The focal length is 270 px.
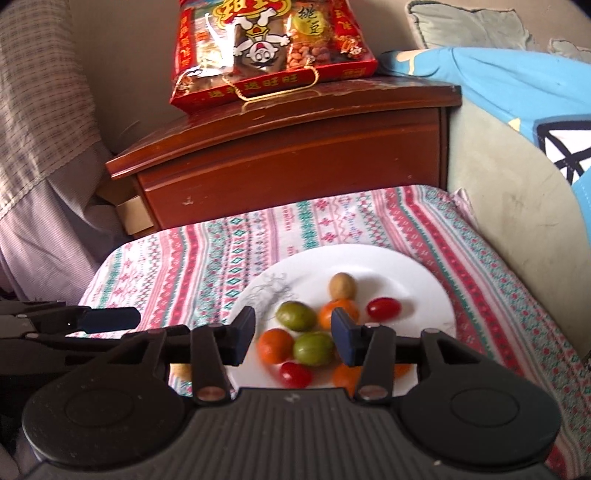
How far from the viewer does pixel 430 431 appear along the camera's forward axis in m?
0.04

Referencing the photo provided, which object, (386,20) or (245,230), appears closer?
(245,230)

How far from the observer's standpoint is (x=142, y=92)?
582 millimetres

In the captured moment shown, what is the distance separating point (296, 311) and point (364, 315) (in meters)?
0.06

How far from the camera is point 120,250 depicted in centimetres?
40.0

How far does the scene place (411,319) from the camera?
0.725 ft

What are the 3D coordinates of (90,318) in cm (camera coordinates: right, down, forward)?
(-14.7, 5.0, 15.5)

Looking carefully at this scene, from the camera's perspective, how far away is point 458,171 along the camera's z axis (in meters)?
0.34

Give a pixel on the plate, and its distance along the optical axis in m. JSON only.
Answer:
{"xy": [424, 284], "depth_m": 0.237}

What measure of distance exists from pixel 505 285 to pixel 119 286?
49.9 cm

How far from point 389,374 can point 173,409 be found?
54mm

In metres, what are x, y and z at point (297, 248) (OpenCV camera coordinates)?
(0.006, -0.001, 0.339)

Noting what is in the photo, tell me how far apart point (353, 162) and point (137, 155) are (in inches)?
11.18

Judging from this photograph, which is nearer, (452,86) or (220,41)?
(452,86)

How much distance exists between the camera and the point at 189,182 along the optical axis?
1.123 ft

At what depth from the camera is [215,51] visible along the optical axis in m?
0.40

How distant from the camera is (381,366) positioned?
0.225 feet
